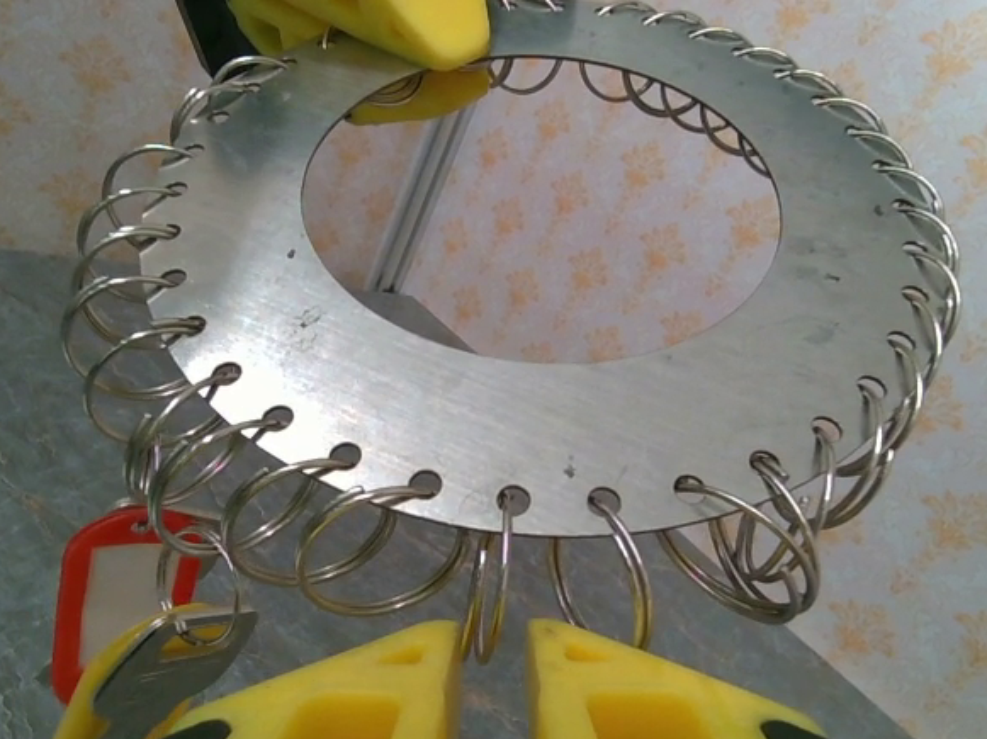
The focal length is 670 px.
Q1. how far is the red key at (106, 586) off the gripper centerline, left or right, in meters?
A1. left: 0.07 meters

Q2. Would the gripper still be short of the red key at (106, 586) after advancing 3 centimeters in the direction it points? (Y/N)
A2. N

